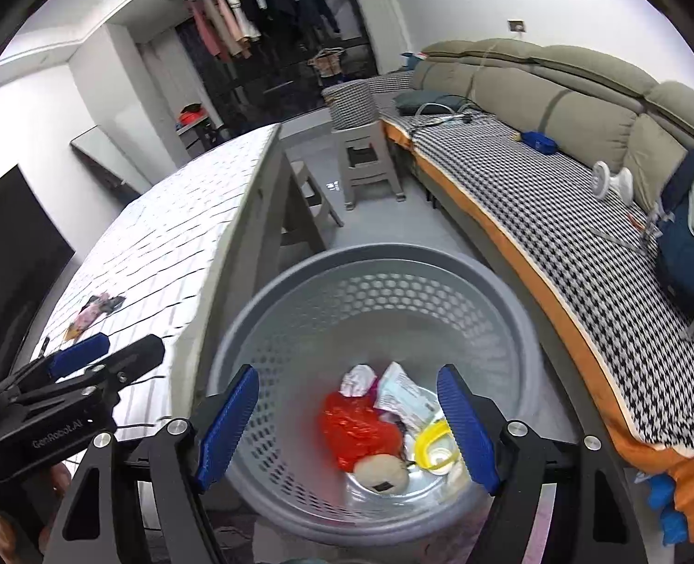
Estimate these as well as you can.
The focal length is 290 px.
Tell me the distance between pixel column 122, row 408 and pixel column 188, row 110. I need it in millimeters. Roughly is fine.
About 3689 mm

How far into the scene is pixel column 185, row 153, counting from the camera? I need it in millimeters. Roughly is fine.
About 2232 mm

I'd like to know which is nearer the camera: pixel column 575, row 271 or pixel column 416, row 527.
Pixel column 416, row 527

